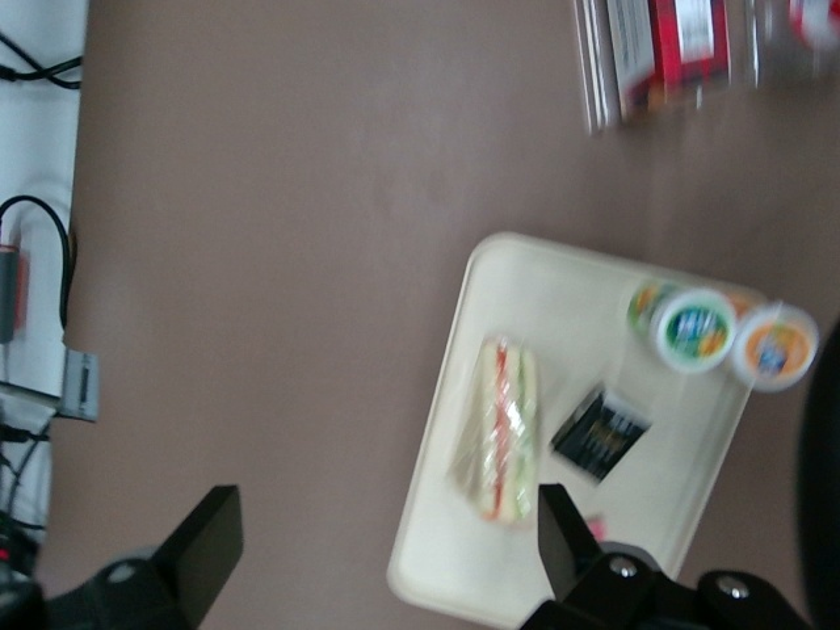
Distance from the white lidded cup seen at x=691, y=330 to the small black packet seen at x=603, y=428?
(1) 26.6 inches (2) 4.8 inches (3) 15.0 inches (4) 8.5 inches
2
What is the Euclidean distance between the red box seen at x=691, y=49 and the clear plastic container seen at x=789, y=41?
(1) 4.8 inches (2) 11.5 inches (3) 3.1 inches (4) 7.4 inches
3
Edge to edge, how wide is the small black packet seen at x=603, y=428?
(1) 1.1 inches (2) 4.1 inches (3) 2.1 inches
3
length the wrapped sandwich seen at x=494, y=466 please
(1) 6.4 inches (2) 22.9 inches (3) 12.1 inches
1
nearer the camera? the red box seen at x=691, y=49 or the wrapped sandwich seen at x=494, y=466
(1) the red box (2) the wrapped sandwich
1
